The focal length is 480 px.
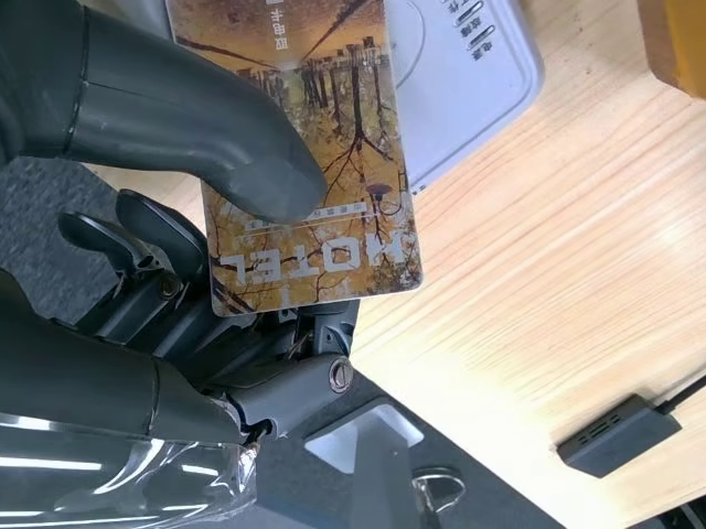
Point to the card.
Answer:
(305,132)

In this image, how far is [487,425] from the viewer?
0.322 m

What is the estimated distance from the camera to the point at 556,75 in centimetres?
18.8

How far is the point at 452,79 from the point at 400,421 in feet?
4.895

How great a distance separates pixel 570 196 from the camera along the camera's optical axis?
22.5 centimetres

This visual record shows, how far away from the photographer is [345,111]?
0.120m

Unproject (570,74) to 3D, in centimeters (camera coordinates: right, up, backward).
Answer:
(8.2, 7.2, -18.9)

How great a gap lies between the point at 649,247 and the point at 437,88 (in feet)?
0.563

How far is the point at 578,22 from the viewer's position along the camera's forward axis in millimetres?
177

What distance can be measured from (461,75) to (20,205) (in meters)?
0.902

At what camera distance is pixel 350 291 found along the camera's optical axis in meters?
0.127

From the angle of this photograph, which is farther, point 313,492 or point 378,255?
point 313,492

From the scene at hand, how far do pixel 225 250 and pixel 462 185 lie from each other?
0.119m

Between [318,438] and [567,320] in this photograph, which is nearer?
[567,320]

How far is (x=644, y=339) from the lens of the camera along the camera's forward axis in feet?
1.006

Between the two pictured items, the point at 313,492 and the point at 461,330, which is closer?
the point at 461,330

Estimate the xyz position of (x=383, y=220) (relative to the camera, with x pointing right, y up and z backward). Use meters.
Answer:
(0.008, 0.011, -0.125)

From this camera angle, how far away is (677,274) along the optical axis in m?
0.277
